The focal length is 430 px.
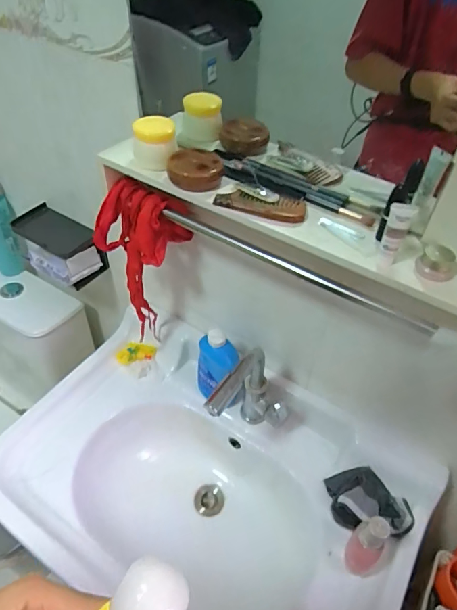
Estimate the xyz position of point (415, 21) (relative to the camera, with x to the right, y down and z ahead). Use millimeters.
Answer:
(458, -695, 1053)

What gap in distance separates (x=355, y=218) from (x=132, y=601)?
0.474 metres

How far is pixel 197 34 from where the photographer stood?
7.347 ft

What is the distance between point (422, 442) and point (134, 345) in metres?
0.600

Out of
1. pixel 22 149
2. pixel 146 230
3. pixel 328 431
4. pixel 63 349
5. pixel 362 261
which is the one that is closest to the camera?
pixel 362 261

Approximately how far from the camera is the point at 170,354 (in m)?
0.944

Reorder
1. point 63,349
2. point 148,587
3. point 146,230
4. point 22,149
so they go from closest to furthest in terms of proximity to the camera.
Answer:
point 148,587 → point 146,230 → point 22,149 → point 63,349

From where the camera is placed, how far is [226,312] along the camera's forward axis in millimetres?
879

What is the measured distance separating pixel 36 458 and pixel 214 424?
341 millimetres

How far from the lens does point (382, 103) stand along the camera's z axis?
3.993 ft

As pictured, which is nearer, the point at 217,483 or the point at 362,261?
the point at 362,261

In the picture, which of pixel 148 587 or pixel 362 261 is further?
pixel 362 261

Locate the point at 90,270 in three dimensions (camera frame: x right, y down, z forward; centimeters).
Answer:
(-30.8, -7.6, 95.8)

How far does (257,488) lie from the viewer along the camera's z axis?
2.851ft

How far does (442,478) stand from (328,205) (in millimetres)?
506

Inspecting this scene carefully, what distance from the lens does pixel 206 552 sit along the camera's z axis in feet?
2.845

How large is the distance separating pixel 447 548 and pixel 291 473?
13.09 inches

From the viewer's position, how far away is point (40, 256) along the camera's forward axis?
93.6cm

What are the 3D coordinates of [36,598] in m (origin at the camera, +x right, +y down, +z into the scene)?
(-0.114, 0.173, 0.254)

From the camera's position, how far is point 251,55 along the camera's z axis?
2.479 m

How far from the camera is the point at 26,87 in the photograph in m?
0.870

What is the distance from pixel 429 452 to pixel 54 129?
0.999 metres

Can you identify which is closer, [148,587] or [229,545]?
[148,587]
